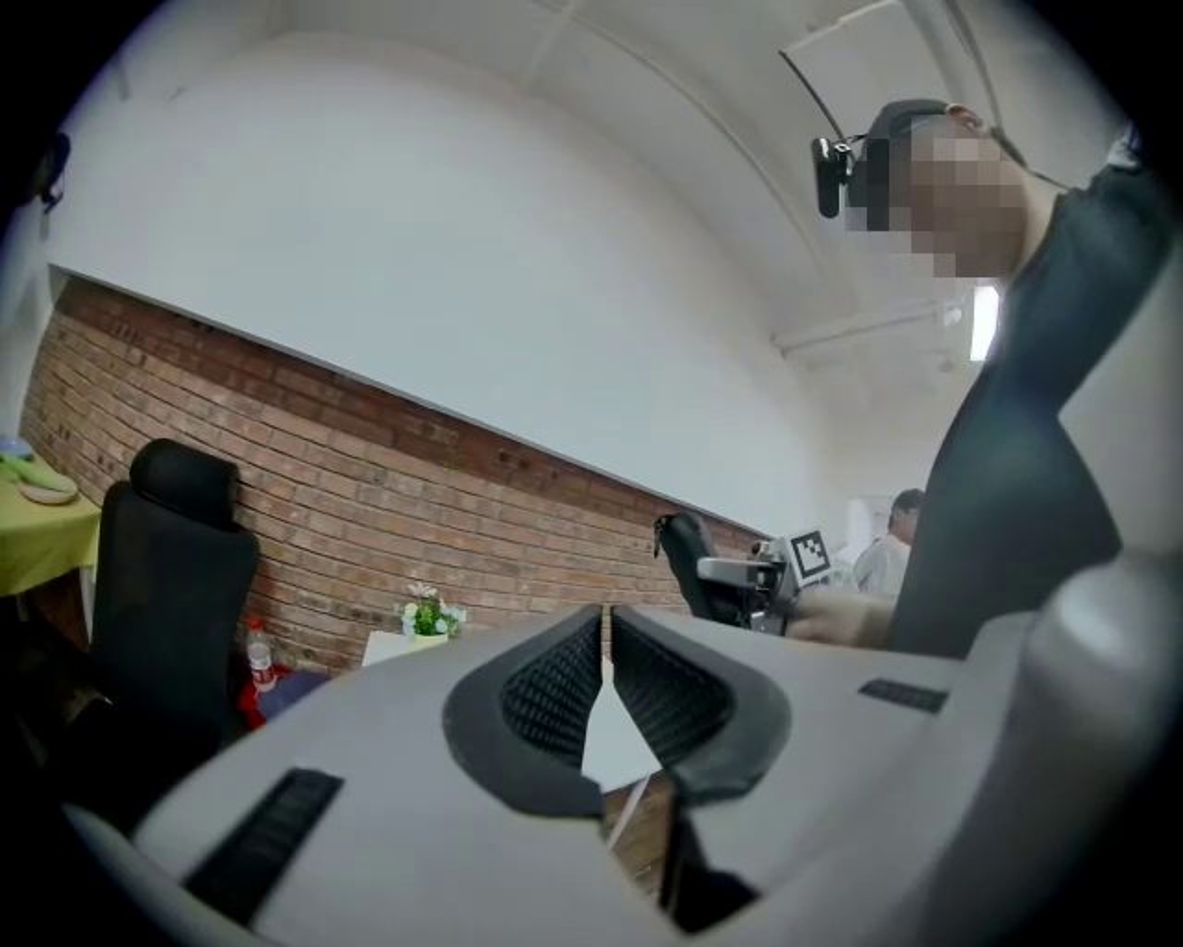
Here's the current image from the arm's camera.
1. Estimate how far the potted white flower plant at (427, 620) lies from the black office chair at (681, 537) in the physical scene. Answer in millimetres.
698
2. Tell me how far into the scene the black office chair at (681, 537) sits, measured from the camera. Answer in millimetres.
328
